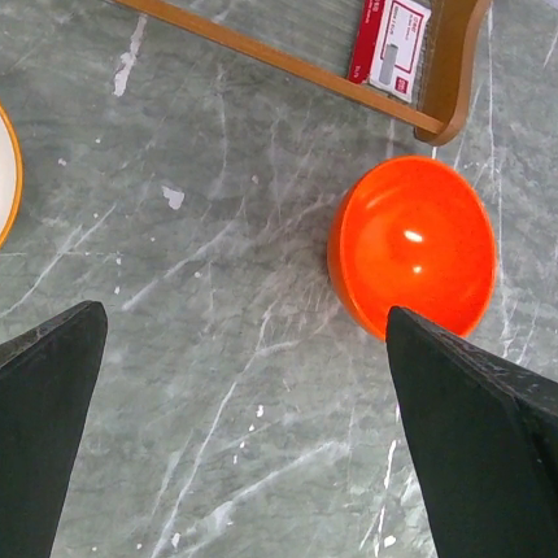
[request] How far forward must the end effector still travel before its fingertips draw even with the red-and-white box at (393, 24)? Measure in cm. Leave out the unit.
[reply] 25.3
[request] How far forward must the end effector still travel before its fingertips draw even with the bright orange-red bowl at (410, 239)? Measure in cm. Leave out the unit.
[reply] 13.0
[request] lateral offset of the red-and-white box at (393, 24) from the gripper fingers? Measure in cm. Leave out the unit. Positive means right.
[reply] 9.2
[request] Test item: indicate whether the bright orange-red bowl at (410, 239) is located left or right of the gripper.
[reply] right
